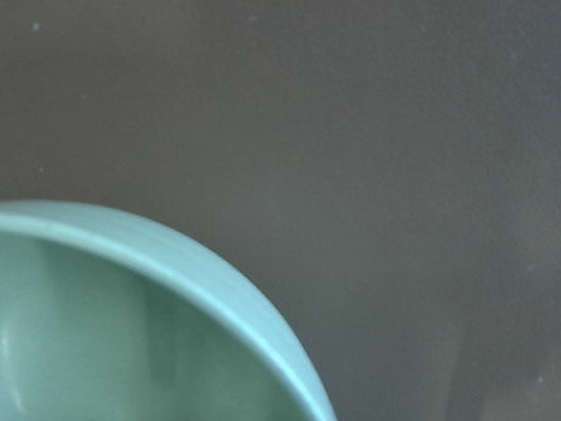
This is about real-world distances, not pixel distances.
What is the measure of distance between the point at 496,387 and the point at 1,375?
139 mm

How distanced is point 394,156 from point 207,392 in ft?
0.28

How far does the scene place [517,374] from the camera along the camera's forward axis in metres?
0.15

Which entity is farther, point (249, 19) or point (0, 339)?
point (0, 339)

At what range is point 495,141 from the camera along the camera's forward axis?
135 millimetres

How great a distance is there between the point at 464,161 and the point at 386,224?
24 mm

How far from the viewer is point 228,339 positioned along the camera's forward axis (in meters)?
0.15

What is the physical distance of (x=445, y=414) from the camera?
159mm

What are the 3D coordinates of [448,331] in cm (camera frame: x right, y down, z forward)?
(4.5, 3.2, 15.1)

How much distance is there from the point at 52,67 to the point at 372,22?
0.267 feet

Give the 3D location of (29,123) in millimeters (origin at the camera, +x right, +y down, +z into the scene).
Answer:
(-67, -23, 145)

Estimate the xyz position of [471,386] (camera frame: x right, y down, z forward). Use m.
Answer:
(0.052, 0.048, 0.156)

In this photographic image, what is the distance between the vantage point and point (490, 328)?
15.0 centimetres

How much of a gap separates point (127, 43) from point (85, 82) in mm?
15

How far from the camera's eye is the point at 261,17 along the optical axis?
0.13m

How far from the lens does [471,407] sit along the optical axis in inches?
6.21

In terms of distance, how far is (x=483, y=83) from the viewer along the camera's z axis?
131mm

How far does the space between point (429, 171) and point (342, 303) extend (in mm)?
42

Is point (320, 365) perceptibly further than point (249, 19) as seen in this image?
Yes

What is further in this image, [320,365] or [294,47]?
[320,365]

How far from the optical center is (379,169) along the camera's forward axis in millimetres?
140
